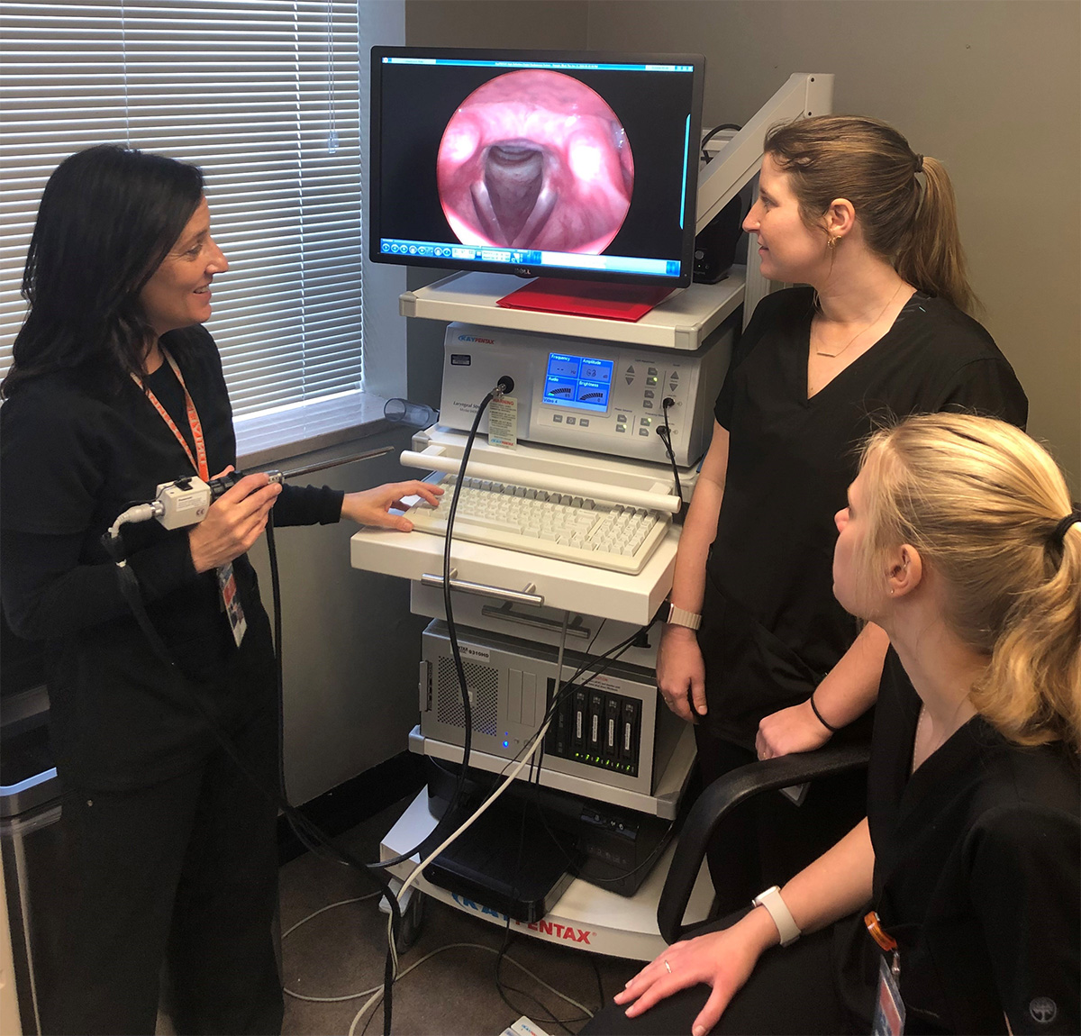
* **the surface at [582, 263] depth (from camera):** 2.62 metres
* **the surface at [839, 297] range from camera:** 2.43 metres
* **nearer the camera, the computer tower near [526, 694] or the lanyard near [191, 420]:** the lanyard
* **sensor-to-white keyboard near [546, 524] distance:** 2.57 metres
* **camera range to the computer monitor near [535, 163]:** 2.61 metres
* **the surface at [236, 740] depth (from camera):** 2.49 metres
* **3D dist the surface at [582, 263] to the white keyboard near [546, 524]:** 0.44 metres
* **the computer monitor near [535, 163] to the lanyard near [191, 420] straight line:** 0.71 metres
